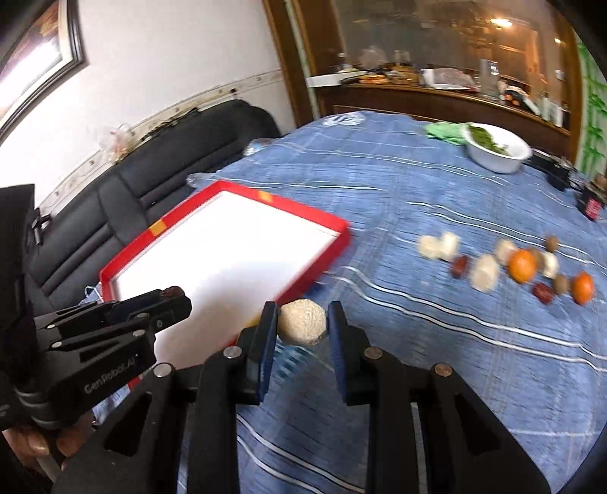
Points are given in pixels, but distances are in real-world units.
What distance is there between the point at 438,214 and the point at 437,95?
2.107 ft

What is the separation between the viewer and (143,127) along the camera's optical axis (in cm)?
93.4

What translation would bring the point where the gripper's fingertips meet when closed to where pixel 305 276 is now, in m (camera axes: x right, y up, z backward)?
(0.003, 0.015, -0.068)

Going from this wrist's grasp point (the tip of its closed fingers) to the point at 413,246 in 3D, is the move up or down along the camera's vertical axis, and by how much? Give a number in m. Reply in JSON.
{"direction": "up", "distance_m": 0.041}

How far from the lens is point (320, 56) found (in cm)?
88.9

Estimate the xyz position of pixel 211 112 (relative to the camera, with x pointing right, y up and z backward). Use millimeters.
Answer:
(-478, 739, -1024)

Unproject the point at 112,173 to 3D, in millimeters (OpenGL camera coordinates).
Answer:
(-907, 373, -810)

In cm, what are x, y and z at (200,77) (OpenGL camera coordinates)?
(-58.6, 101.6, -99.8)

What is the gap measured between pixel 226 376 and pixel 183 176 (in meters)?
1.153

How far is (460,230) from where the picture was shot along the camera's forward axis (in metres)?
0.214

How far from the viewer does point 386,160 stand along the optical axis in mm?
364

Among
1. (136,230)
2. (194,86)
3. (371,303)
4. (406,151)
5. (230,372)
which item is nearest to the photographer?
(230,372)

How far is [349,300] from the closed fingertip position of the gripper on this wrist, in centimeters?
6.6

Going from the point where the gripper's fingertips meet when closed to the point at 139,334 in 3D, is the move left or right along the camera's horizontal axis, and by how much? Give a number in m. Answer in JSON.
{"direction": "left", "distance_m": 0.079}

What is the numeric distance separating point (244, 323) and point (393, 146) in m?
0.416

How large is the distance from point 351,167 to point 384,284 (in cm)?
21.4

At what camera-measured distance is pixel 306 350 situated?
152 mm

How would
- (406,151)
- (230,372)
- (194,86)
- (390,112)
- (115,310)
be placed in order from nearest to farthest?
(230,372), (115,310), (406,151), (390,112), (194,86)

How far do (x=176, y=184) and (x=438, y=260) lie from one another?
1123 mm

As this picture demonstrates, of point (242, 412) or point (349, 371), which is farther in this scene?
point (242, 412)

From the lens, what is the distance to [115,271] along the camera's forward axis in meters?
0.274

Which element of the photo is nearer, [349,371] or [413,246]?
[349,371]

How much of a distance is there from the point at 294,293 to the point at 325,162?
0.284 meters

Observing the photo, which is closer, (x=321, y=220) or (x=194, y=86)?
(x=321, y=220)

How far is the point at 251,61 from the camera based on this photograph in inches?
44.00

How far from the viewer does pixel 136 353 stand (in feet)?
0.270

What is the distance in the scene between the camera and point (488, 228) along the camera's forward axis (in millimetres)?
209
